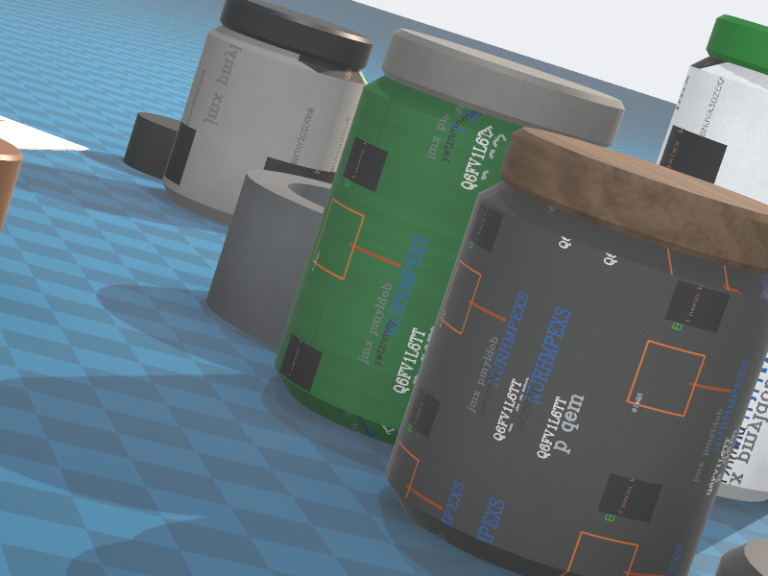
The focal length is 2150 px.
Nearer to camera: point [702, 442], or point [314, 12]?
point [702, 442]
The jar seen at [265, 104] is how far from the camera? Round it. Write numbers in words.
thirty-seven inches
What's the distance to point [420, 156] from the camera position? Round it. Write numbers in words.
twenty-four inches
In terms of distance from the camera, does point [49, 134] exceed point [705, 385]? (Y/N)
Y
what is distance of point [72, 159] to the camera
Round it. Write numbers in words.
forty inches
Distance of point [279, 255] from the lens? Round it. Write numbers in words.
twenty-nine inches
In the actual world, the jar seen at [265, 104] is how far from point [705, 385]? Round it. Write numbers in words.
eighteen inches
